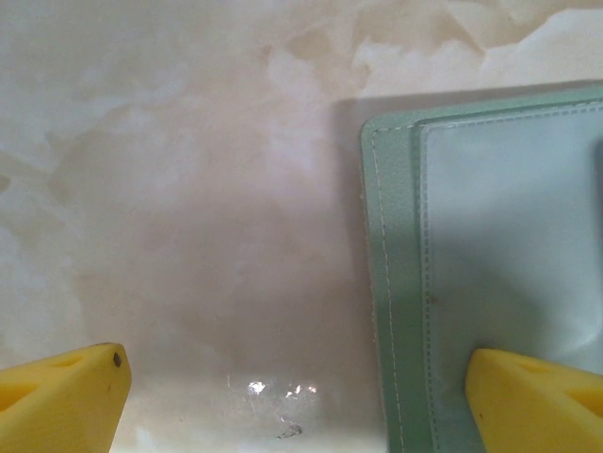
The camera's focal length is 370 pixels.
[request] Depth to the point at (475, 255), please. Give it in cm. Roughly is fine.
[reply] roughly 9 centimetres
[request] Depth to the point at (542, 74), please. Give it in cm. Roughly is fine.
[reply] roughly 9 centimetres
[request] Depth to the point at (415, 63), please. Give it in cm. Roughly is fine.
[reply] roughly 9 centimetres
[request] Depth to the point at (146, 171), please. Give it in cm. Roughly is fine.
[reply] roughly 10 centimetres
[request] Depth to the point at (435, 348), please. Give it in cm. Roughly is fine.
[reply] roughly 9 centimetres
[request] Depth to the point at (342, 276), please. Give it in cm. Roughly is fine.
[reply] roughly 10 centimetres
